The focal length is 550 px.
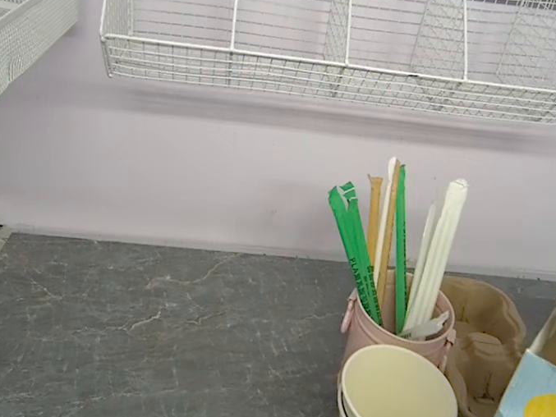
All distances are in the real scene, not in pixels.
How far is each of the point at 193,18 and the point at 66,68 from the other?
0.173 meters

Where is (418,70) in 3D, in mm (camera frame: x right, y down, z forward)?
(172, -161, 668)

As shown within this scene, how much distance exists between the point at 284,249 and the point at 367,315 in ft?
0.965

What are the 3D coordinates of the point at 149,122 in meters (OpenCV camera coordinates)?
(-0.166, -0.107, 0.710)

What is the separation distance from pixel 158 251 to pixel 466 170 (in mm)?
432

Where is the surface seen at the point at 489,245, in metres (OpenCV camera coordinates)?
(0.310, 0.046, 0.830)

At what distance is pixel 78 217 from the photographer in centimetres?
77.2

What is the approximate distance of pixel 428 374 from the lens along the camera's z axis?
46.9 centimetres

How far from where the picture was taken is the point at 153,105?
2.293 feet

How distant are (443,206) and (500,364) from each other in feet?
0.553

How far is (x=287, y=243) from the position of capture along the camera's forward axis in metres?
0.810

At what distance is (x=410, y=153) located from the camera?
2.465 feet

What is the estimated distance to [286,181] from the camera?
30.04 inches

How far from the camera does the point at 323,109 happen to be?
0.715 metres

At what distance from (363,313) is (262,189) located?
279 millimetres

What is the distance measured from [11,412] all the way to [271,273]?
0.332 meters

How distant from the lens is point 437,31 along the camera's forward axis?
0.646 m

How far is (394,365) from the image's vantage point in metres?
0.480
